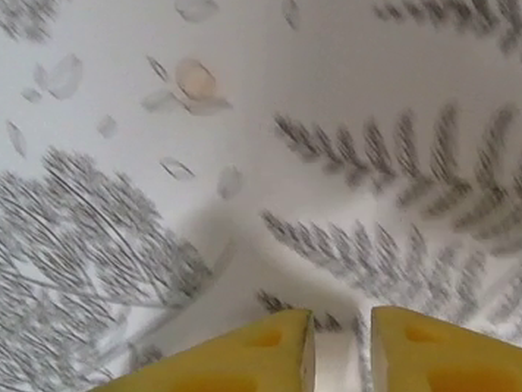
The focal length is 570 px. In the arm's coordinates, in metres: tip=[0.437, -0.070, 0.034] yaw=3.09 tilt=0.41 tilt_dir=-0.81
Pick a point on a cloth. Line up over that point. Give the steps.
Cloth: pixel (235, 43)
Going straight down, the gripper lands at: (372, 282)
Gap right in the image ≈ -0.025 m
Gap up in the image ≈ 0.047 m
Image right, in the arm's axes = (cos(yaw), sin(yaw)) = (cos(3.09), sin(3.09)) = (-0.999, 0.052)
Image up, in the arm's axes = (-sin(yaw), cos(yaw)) = (-0.052, -0.999)
Move = gap right * image right + gap up * image up = -0.025 * (-0.999, 0.052) + 0.047 * (-0.052, -0.999) = (0.023, -0.048) m
Target = tip + move = (0.437, -0.070) + (0.023, -0.048) = (0.460, -0.118) m
Distance to move = sqrt(0.023^2 + (-0.048)^2) = 0.053 m
Lined up already (within 0.02 m)? 0.053 >= 0.02, so no
